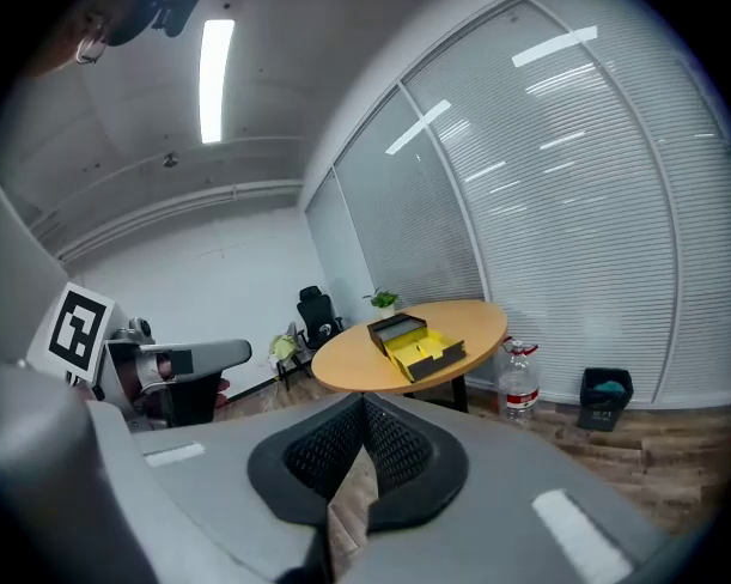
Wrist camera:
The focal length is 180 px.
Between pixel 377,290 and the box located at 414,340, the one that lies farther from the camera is pixel 377,290.
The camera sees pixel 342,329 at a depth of 9 feet.
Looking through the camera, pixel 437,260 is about 4 feet away.
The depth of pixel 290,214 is 9 feet.
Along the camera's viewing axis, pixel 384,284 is 6 feet out.
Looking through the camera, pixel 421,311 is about 4 feet away.
